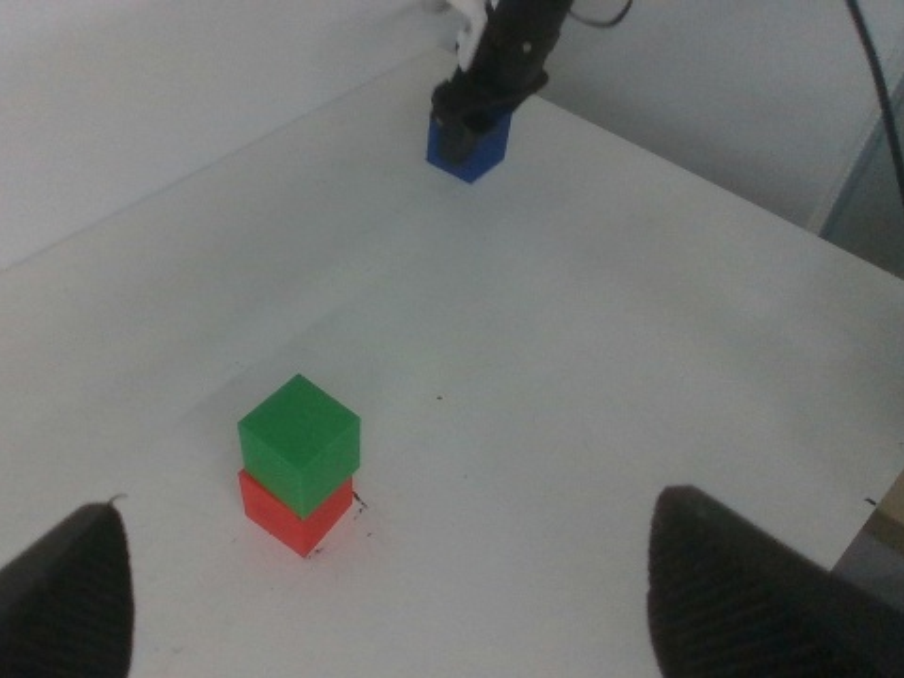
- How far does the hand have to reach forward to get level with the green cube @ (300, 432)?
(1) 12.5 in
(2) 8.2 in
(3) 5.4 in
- (1) 12.5 in
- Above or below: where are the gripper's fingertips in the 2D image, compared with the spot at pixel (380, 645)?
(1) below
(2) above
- (2) above
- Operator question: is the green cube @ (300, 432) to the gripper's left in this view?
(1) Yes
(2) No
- (1) Yes
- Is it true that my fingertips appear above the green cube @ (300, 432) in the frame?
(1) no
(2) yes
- (1) no
